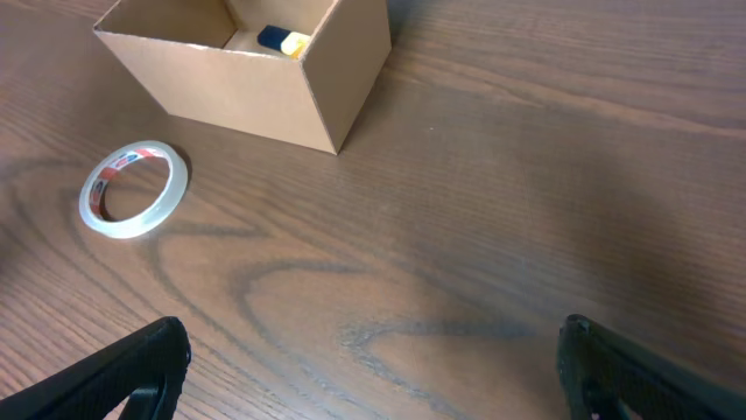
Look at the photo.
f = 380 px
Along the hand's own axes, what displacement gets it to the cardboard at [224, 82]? Left by 11.1 cm / up by 4.0 cm / forward by 22.5 cm.
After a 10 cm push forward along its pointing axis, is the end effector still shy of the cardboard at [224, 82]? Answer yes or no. Yes.
